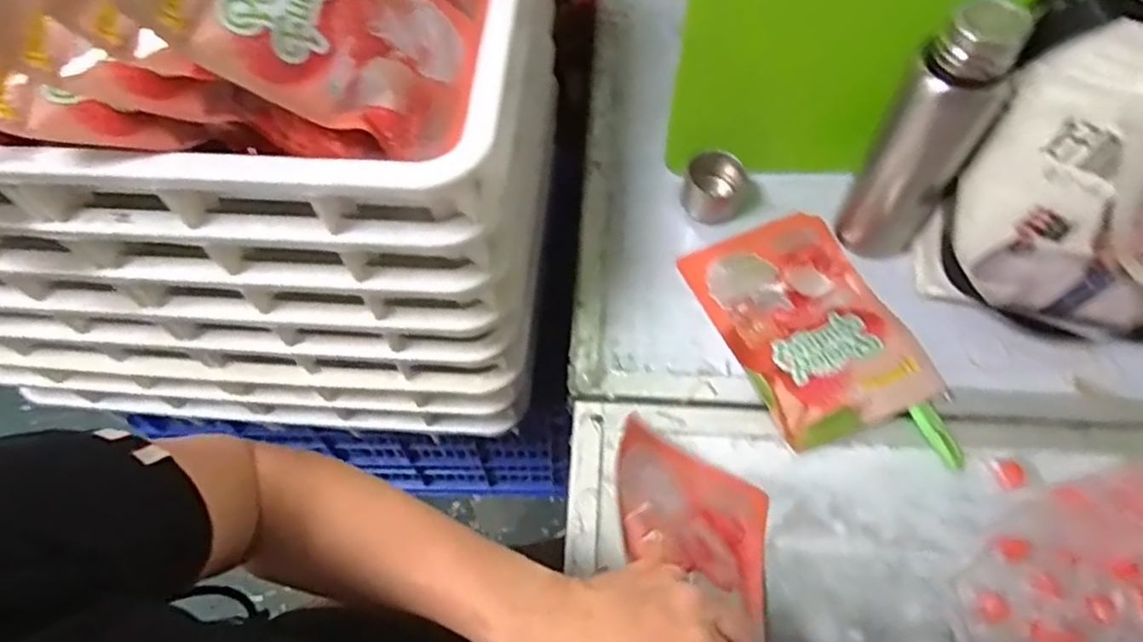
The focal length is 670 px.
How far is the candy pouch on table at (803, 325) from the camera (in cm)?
64.9
